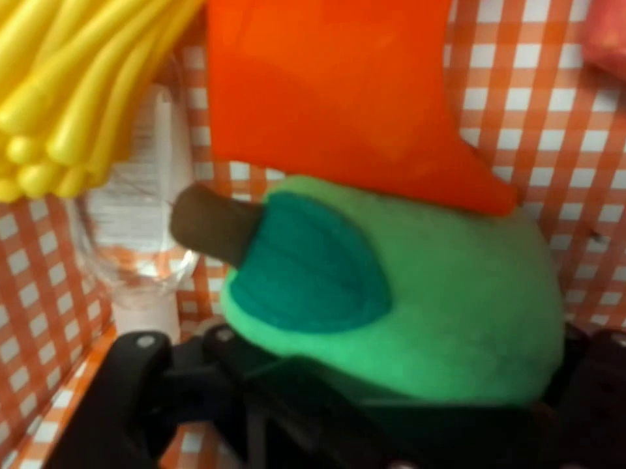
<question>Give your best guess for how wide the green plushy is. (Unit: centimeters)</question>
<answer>4.2 centimetres</answer>
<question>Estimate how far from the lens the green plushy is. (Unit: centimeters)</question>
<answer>9.7 centimetres</answer>
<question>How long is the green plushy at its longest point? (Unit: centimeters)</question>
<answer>7.4 centimetres</answer>
